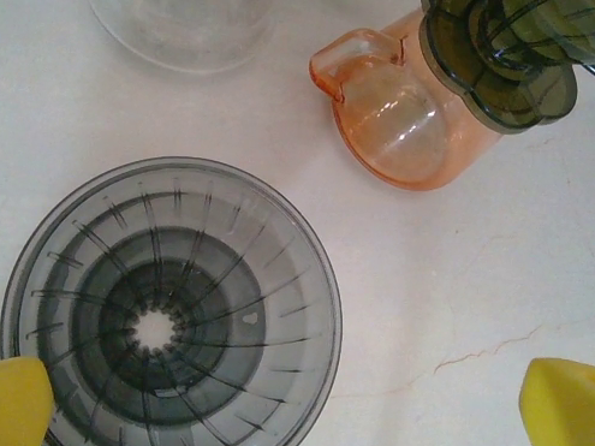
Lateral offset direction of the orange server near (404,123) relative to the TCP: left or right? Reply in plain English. In the photo, the orange server near (404,123) is found to the right of the gripper.
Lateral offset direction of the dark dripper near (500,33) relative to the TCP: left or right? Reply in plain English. In the photo, the dark dripper near (500,33) is found to the right of the gripper.
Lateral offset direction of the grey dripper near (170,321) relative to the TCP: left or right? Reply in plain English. In the photo, the grey dripper near (170,321) is found to the left of the gripper.
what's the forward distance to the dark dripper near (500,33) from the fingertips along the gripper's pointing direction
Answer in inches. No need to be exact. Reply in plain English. Measured along the approach axis, the fingertips are short of the dark dripper near (500,33) by 6 inches.
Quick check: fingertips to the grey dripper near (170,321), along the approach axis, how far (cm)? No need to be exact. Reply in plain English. The axial distance from the jaws to the grey dripper near (170,321) is 11 centimeters.
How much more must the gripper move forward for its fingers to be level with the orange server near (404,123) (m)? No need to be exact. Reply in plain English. Counting only the direction the gripper points, the orange server near (404,123) is ahead of the jaw tips by 0.19 meters.
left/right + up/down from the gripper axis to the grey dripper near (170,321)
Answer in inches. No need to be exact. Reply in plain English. The in-plane displacement from the gripper axis to the grey dripper near (170,321) amounts to 2 inches to the left and 3 inches down.
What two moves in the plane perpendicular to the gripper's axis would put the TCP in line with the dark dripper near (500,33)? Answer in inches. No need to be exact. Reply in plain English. The sideways and vertical offset from the gripper's axis to the dark dripper near (500,33) is 4 inches to the right and 2 inches up.
